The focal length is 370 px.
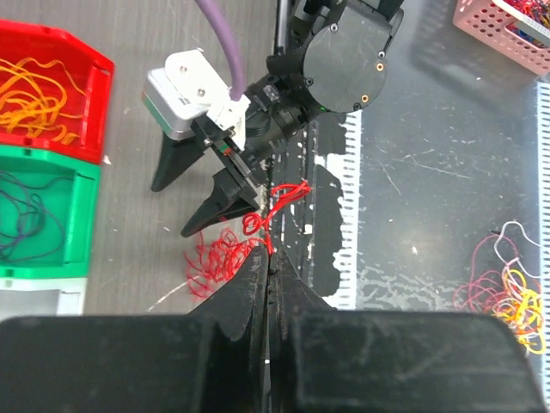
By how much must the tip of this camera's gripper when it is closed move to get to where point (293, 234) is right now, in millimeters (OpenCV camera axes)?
(28, 18, 346)

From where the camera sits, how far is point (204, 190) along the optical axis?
46.7cm

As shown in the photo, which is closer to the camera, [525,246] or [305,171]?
[305,171]

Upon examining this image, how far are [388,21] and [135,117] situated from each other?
0.324 m

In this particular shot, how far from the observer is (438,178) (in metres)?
0.567

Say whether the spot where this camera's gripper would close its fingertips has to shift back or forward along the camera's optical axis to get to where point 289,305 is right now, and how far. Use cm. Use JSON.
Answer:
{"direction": "back", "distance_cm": 6.2}

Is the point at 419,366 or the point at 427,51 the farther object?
the point at 427,51

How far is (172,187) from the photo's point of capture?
0.456 m

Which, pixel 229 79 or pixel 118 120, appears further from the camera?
pixel 229 79

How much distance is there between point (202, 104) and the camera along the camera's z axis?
223mm

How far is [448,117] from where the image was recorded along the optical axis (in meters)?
0.582

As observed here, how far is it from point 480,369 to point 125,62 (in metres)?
0.504

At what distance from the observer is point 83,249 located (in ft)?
1.282

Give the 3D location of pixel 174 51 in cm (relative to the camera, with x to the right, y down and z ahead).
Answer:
(-12.9, -19.7, 47.1)

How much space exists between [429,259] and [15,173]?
54.6 cm

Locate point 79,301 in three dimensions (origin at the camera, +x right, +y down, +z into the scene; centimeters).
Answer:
(-20.6, 10.0, 38.6)

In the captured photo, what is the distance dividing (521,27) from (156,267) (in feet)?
2.014

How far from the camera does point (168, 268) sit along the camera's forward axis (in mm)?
447

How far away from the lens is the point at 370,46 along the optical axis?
9.17 inches

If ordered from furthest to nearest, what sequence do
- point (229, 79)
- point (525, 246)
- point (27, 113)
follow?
point (525, 246)
point (229, 79)
point (27, 113)

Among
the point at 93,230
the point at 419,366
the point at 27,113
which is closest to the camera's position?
the point at 419,366

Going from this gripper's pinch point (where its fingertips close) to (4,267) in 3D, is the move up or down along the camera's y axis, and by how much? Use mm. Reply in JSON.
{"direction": "down", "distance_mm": 36}

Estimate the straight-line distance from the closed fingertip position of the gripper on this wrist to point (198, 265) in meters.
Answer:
0.325

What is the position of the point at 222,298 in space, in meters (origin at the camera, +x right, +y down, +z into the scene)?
(-0.013, 0.023, 0.091)

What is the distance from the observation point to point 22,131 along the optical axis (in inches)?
15.66

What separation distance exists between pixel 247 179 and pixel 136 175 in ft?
0.715

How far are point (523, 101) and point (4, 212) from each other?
77.8cm
